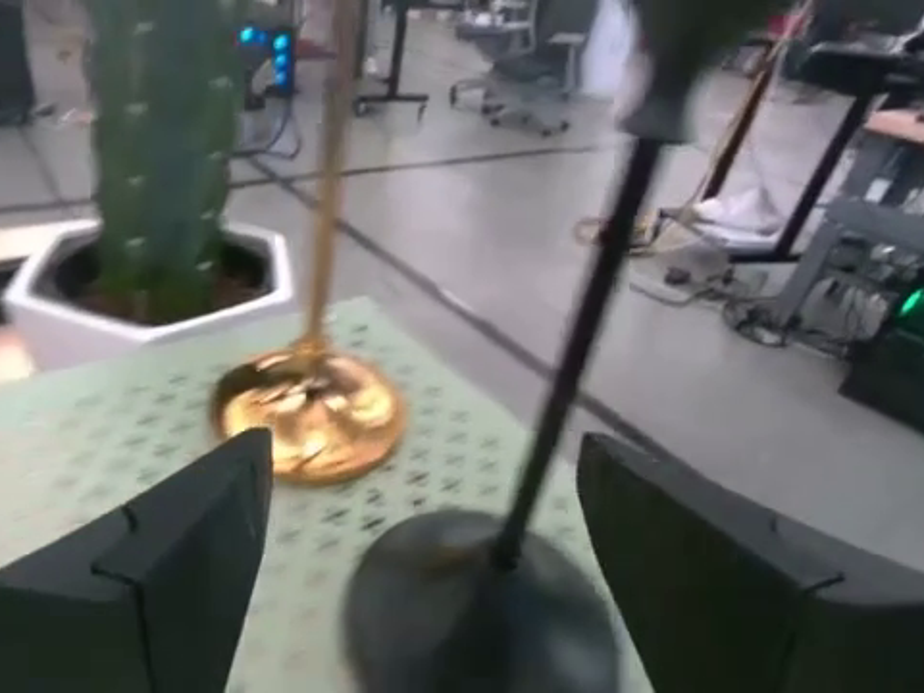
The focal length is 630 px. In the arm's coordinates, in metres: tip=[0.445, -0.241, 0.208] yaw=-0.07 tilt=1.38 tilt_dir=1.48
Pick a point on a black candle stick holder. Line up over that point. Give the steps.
Black candle stick holder: at (493, 559)
Where the gripper would land: (387, 652)
Gap right in the image ≈ 0.023 m
Gap up in the image ≈ 0.014 m
Image right, in the arm's axes = (cos(yaw), sin(yaw)) = (cos(-0.07), sin(-0.07)) = (0.998, -0.070)
Image up, in the arm's axes = (-sin(yaw), cos(yaw)) = (0.070, 0.998)
Move = gap right · image right + gap up · image up = 0.023 · (0.998, -0.070) + 0.014 · (0.070, 0.998) = (0.024, 0.012) m
Goal = tip + move = (0.445, -0.241) + (0.024, 0.012) = (0.469, -0.229) m
Distance to move = √(0.024² + 0.012²) = 0.027 m
Already lined up (within 0.02 m)? 0.027 ≥ 0.02, so no
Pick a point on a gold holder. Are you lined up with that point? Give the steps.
Gold holder: at (310, 416)
Where the gripper would land: (387, 652)
Gap right in the image ≈ -0.022 m
Gap up in the image ≈ 0.074 m
Image right, in the arm's axes = (cos(yaw), sin(yaw)) = (cos(-0.07), sin(-0.07)) = (0.998, -0.070)
Image up, in the arm's axes = (-sin(yaw), cos(yaw)) = (0.070, 0.998)
Move = gap right · image right + gap up · image up = -0.022 · (0.998, -0.070) + 0.074 · (0.070, 0.998) = (-0.017, 0.075) m
Goal = tip + move = (0.445, -0.241) + (-0.017, 0.075) = (0.428, -0.166) m
Distance to move = √((-0.017)² + 0.075²) = 0.077 m
Lined up (within 0.02 m)? 0.077 ≥ 0.02, so no
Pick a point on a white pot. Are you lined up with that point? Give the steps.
White pot: at (76, 335)
Where the gripper would land: (387, 652)
Gap right in the image ≈ -0.130 m
Gap up in the image ≈ 0.154 m
Image right, in the arm's axes = (cos(yaw), sin(yaw)) = (cos(-0.07), sin(-0.07)) = (0.998, -0.070)
Image up, in the arm's axes = (-sin(yaw), cos(yaw)) = (0.070, 0.998)
Move = gap right · image right + gap up · image up = -0.130 · (0.998, -0.070) + 0.154 · (0.070, 0.998) = (-0.119, 0.163) m
Goal = tip + move = (0.445, -0.241) + (-0.119, 0.163) = (0.326, -0.078) m
Distance to move = √((-0.119)² + 0.163²) = 0.202 m
Lined up (within 0.02 m)? 0.202 ≥ 0.02, so no
